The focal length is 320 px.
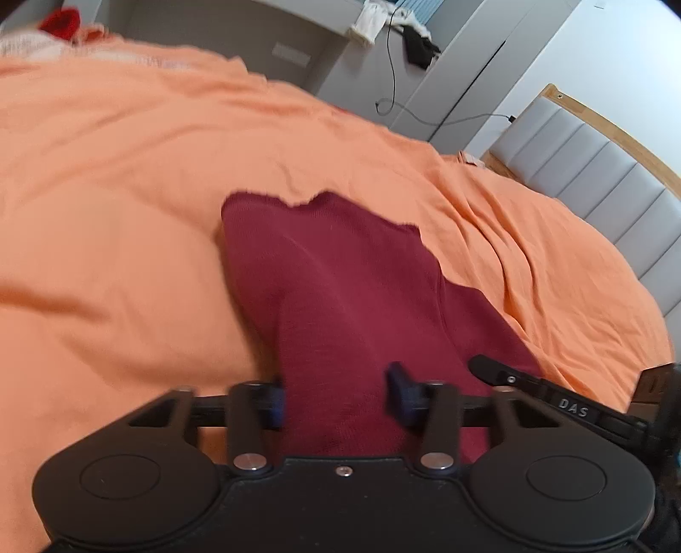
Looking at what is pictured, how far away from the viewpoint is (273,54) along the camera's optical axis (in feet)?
5.03

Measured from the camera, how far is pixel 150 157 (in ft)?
0.66

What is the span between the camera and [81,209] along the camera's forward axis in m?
0.14

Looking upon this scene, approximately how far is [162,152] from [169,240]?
108mm

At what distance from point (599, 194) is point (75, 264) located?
134.1 cm

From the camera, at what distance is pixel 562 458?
0.05 meters

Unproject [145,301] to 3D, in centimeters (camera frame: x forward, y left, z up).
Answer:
(13.5, 9.9, -0.3)

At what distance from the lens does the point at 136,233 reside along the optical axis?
0.16 metres

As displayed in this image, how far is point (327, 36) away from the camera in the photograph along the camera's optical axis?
4.949ft

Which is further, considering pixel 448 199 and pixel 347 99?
pixel 347 99

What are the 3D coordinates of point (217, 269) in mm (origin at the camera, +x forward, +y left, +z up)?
(175, 75, 15)

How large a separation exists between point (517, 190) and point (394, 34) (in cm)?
127.5

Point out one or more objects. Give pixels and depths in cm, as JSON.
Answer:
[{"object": "orange bedspread", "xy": [128, 178], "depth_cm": 17.7}]

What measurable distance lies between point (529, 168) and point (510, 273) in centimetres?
105.8

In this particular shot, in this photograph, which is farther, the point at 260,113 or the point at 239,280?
the point at 260,113

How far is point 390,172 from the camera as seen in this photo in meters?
0.46

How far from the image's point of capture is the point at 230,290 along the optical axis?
172mm

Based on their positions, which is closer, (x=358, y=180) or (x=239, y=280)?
(x=239, y=280)
